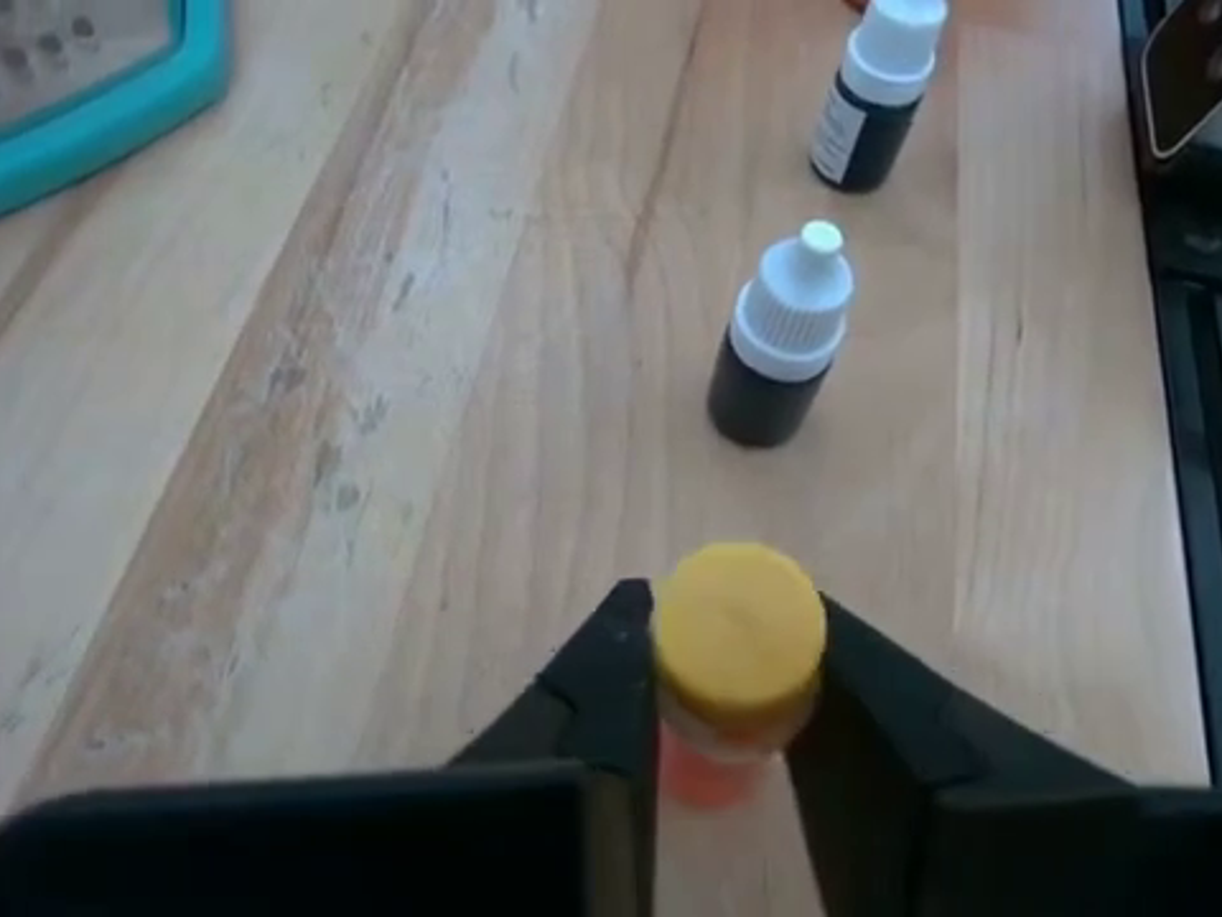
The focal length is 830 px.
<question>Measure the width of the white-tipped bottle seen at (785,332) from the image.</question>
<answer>17 millimeters</answer>
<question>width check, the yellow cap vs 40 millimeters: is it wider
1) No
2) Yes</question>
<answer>1)</answer>
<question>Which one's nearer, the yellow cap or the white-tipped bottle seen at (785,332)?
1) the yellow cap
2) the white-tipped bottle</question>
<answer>1)</answer>
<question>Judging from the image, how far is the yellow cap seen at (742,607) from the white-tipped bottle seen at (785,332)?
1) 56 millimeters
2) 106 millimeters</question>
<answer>1)</answer>
